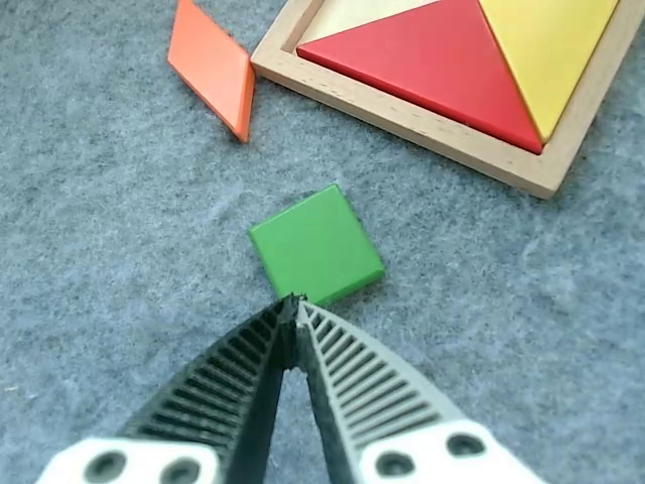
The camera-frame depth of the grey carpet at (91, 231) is 17.8 centimetres.
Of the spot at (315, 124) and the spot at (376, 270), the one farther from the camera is the spot at (315, 124).
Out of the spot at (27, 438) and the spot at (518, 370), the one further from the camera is the spot at (27, 438).
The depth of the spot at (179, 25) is 18.8 centimetres.
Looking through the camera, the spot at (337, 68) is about 17.0 centimetres away.
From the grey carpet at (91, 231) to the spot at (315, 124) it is 9.7 centimetres.
